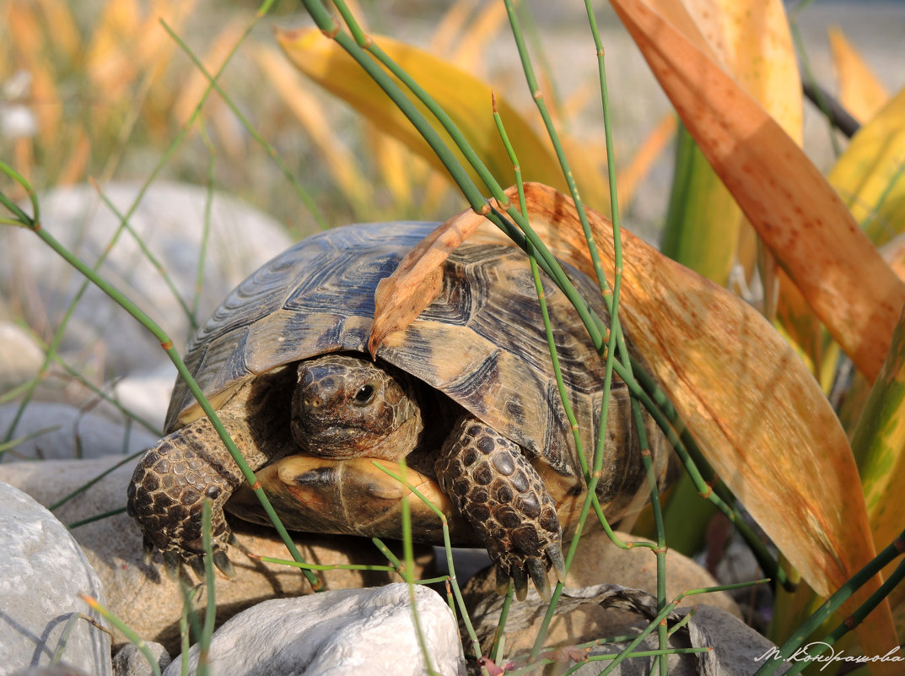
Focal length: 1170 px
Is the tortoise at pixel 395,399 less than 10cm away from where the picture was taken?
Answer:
No
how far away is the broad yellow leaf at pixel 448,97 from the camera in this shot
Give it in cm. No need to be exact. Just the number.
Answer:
37
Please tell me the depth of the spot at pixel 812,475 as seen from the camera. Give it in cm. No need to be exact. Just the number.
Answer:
28
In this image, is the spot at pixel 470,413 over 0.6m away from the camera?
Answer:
No
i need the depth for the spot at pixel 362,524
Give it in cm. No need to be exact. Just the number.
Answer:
30
